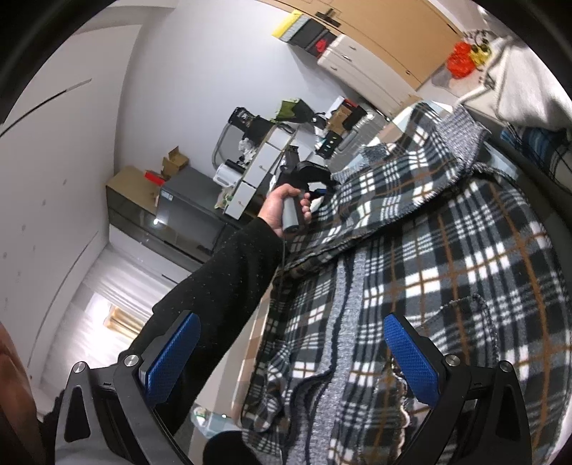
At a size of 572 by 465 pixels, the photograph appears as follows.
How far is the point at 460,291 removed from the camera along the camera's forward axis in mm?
155

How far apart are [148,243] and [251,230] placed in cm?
275.9

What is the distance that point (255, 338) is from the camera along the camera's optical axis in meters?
0.538

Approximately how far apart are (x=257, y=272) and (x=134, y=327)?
3.808m

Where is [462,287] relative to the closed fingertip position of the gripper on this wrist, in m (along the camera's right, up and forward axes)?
(0.152, 0.001, 0.025)

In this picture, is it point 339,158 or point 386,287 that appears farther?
point 339,158

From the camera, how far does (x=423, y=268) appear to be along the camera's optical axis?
0.683ft

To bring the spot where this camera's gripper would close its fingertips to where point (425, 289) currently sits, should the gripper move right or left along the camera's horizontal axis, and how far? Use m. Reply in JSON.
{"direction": "right", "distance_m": 0.134}

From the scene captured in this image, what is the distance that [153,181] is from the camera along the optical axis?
6.609 feet

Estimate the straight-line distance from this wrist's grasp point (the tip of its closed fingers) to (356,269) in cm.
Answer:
20.0

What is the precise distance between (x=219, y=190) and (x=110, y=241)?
207.0cm

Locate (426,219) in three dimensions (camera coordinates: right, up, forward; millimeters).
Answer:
(164, 36, 234)

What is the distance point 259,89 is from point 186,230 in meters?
1.570

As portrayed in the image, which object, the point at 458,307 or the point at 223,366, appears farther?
the point at 223,366

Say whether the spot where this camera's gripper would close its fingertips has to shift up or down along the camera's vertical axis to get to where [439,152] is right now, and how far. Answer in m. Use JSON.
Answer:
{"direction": "up", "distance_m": 0.158}

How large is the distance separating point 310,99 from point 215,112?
0.908 m

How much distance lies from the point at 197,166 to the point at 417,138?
93.45 inches

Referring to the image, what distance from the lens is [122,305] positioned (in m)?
2.326

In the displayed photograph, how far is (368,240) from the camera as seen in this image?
319 millimetres

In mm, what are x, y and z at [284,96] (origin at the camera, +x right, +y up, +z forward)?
(-74, 1320, 1579)

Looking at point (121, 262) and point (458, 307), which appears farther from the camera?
point (121, 262)

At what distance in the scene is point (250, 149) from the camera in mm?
1672

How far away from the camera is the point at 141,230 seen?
2299 millimetres

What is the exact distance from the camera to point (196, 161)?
2113mm

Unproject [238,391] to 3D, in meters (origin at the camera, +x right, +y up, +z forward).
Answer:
(-0.137, -0.357, 0.456)

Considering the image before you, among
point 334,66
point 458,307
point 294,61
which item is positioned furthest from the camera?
point 294,61

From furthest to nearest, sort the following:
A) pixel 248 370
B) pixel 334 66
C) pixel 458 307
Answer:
pixel 334 66 → pixel 248 370 → pixel 458 307
